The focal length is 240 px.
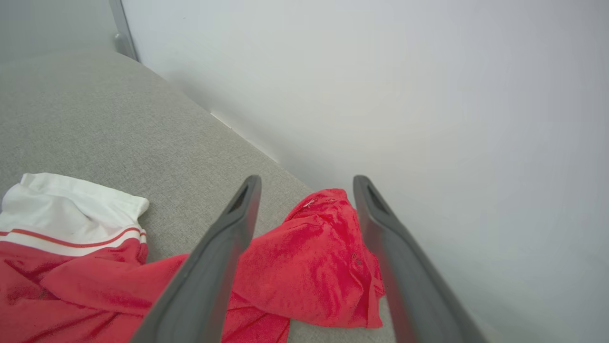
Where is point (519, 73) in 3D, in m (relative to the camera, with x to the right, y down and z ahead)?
(0.236, -0.104, 0.242)

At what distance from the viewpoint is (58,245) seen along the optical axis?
20.5 centimetres

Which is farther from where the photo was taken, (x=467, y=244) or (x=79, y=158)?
(x=467, y=244)

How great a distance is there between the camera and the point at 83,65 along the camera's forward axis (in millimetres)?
397

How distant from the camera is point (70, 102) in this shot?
0.32 metres

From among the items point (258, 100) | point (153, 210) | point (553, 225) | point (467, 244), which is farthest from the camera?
point (258, 100)

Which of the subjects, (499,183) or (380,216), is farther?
(499,183)

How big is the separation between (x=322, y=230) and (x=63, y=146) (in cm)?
33.1

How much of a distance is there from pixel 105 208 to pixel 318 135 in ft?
1.07

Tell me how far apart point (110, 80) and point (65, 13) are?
0.51 metres

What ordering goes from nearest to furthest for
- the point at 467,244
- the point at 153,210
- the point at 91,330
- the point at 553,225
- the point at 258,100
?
1. the point at 91,330
2. the point at 153,210
3. the point at 553,225
4. the point at 467,244
5. the point at 258,100

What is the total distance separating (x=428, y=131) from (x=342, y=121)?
0.440 ft

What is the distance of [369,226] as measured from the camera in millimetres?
84

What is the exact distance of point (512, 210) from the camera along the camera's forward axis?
31.5 cm

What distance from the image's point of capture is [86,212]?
0.757ft

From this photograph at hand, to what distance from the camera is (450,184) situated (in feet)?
1.14

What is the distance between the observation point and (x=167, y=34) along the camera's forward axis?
0.54 m

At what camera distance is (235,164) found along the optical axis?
1.106ft

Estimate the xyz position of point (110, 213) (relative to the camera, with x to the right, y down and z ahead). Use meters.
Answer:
(-0.201, 0.046, 0.235)

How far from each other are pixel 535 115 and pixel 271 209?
32.9 cm

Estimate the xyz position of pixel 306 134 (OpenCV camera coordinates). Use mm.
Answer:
(6, -68, 454)

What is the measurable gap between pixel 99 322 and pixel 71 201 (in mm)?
130

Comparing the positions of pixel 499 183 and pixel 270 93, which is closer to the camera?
pixel 499 183
